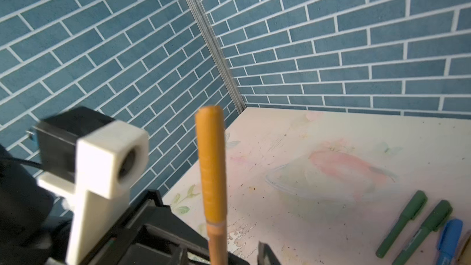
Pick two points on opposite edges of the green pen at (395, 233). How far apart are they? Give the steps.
True size ≈ 13.9 cm
Edge pixels: (378, 257), (424, 193)
Apparent size = √((424 − 378)² + (257 − 193)²) = 79 px
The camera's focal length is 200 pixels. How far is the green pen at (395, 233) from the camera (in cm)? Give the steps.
Depth = focal length × true size ÷ apparent size = 200 × 13.9 ÷ 79 = 35.2 cm
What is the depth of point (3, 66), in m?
0.445
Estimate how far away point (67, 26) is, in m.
0.501
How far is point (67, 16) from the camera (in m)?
0.499
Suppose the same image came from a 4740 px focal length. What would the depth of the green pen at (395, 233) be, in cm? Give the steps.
Depth = focal length × true size ÷ apparent size = 4740 × 13.9 ÷ 79 = 834.0 cm
